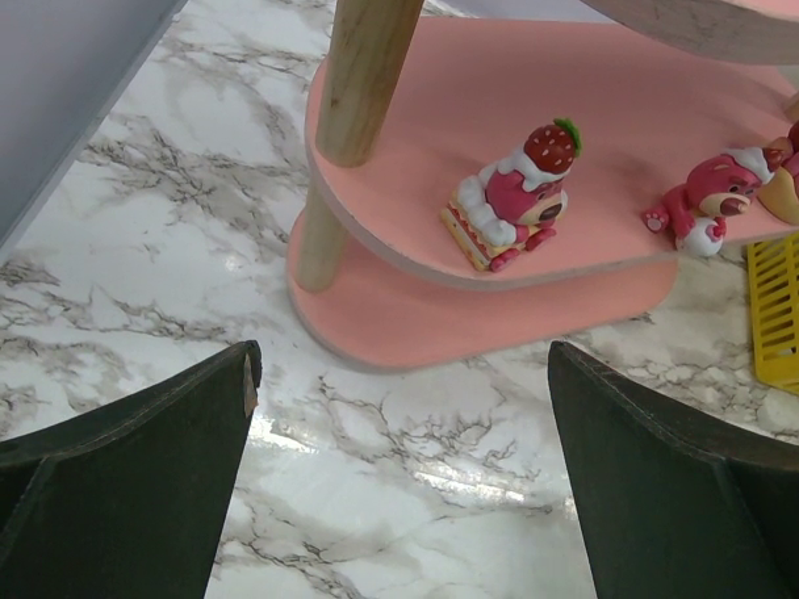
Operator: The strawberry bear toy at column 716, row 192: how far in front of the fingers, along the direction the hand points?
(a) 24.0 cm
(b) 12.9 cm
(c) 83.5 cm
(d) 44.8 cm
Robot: b
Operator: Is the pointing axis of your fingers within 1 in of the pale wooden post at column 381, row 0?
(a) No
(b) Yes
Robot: a
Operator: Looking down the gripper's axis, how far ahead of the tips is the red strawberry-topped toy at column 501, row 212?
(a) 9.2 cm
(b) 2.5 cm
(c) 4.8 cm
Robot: a
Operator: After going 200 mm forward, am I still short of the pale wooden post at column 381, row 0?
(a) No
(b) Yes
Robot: a
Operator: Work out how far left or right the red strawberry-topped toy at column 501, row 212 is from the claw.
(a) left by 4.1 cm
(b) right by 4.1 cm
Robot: b
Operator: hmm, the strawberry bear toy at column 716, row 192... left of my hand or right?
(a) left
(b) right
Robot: b
